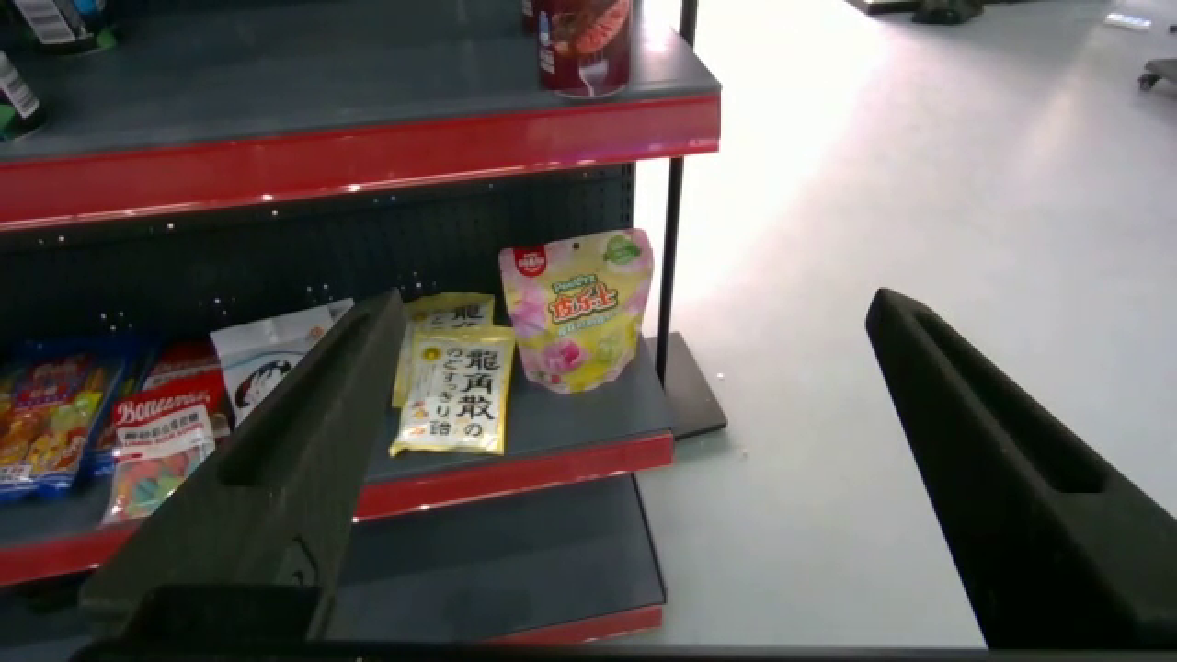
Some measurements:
> A time-of-flight sensor at the camera times light round trips. Which gives the shorter round trip: the yellow packet at 460,387 or the red shelf lip? Answer in JSON.
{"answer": "the red shelf lip"}
> Reading the picture downward from its upper edge, which comes last, the red shelf lip or the yellow packet at 460,387? Answer in JSON.
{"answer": "the yellow packet"}
> If the box drawn around the red shelf lip is expanded until it covers the yellow packet at 460,387 too, which vertical edge of the box stays where it was, the left or right one? Answer in JSON.
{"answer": "left"}
> If sunlight bounced off a mirror at the yellow packet at 460,387 and landed on the red shelf lip, which way in the frame would the reflected light travel, right or left? Answer in JSON.
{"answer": "left"}
> If the camera may only move in a straight line, which of the yellow packet at 460,387 or the red shelf lip is the longer trip to bump? Answer in JSON.
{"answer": "the yellow packet"}
